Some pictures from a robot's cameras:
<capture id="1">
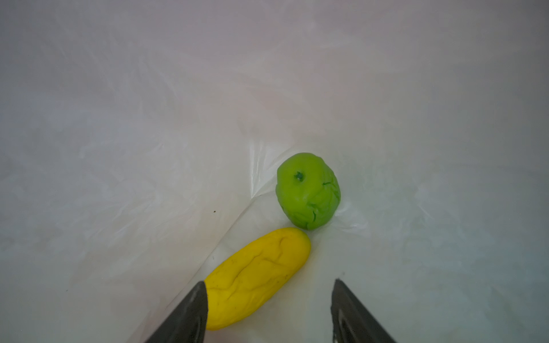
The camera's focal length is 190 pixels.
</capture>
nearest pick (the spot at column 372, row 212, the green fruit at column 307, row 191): green fruit at column 307, row 191
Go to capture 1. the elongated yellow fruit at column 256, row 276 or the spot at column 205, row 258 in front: elongated yellow fruit at column 256, row 276
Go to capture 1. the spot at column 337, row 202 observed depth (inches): 7.6
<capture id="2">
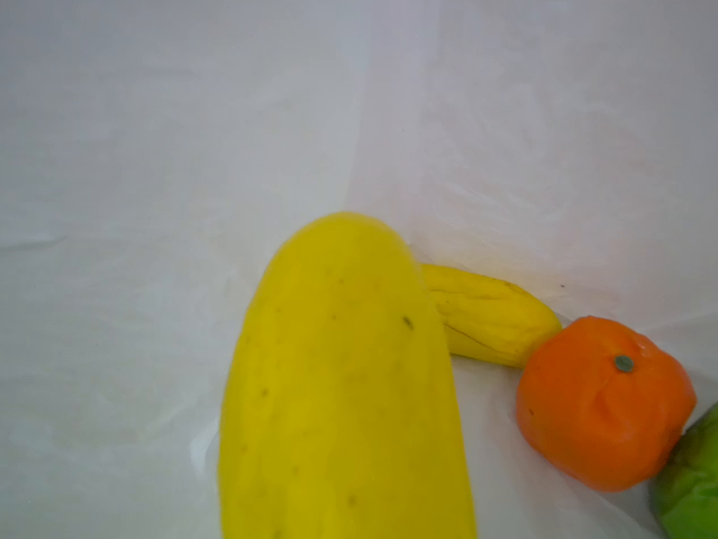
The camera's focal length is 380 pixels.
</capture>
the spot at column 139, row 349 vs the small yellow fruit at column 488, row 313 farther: spot at column 139, row 349
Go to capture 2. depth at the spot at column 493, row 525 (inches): 7.0
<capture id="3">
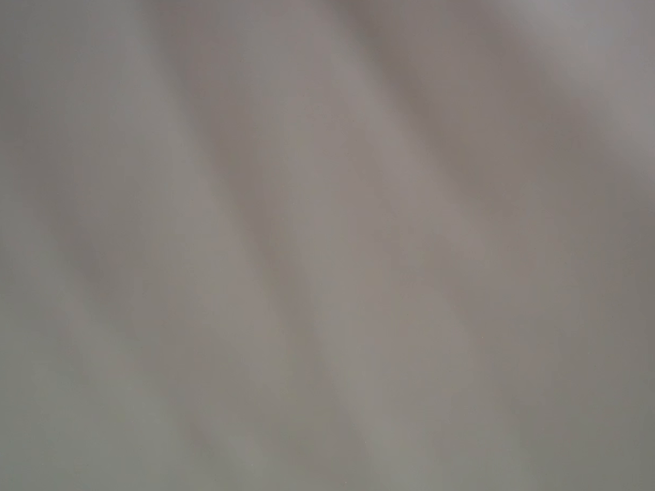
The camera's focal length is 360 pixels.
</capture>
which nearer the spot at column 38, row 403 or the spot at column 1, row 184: spot at column 38, row 403
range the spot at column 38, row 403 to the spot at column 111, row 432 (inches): 1.0
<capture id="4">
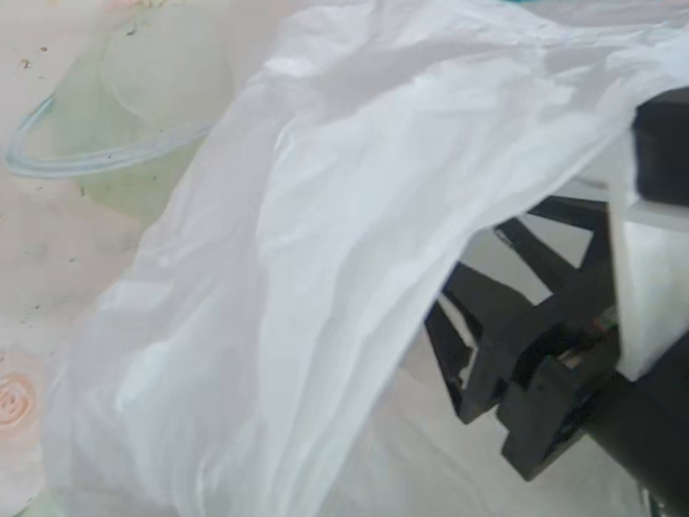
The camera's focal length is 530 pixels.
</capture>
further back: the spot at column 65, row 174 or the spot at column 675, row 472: spot at column 65, row 174
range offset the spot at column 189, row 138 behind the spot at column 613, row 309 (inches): 7.6
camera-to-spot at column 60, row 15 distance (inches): 17.0
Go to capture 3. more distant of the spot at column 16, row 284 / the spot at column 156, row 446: spot at column 16, row 284
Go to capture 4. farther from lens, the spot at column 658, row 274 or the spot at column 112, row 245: spot at column 112, row 245
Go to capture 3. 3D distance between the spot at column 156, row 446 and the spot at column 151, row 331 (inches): 1.6
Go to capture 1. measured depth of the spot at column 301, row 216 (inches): 7.3
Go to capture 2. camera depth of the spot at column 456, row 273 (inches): 9.8
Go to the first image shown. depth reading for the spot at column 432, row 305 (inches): 6.3
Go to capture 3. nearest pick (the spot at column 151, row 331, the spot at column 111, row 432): spot at column 111, row 432
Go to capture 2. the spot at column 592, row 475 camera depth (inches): 6.5
